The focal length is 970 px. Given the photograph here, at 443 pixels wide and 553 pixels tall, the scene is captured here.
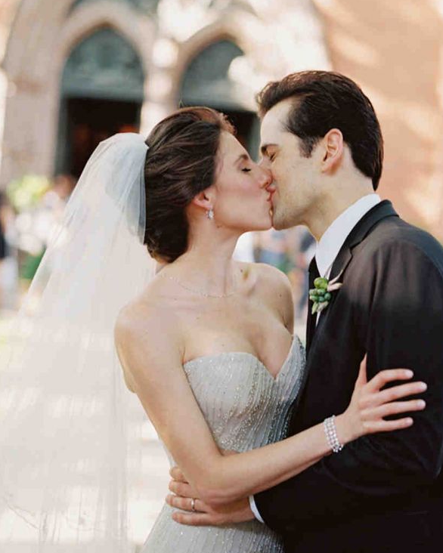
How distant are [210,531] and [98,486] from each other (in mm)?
434

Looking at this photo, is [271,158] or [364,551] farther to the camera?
[271,158]

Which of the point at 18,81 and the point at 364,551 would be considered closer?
the point at 364,551

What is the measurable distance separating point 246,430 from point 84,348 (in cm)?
68

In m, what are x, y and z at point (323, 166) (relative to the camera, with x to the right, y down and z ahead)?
(0.31, -0.33, 2.88)

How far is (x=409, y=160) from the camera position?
55.3 feet

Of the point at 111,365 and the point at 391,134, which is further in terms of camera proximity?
the point at 391,134

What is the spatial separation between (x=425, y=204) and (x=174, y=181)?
14273 mm

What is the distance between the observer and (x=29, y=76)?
1693cm

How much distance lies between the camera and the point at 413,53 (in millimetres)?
16729

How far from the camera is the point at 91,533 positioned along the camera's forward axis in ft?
10.6

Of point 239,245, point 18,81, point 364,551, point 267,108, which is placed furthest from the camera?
point 18,81

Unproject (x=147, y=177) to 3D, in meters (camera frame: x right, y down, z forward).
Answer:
(-0.25, -0.33, 3.23)

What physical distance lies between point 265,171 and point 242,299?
0.44m

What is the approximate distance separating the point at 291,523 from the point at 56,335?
3.78 ft

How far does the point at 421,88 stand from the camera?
55.1 feet

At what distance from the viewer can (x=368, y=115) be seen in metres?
2.85

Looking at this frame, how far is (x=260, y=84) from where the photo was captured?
56.7 feet

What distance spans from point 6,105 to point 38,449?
562 inches

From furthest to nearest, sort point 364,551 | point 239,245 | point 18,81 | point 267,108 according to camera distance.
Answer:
point 18,81 → point 239,245 → point 267,108 → point 364,551

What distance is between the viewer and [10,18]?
1668 centimetres

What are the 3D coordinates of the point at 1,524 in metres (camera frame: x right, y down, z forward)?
(-0.74, 0.84, 3.31)

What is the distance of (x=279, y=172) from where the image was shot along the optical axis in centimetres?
301
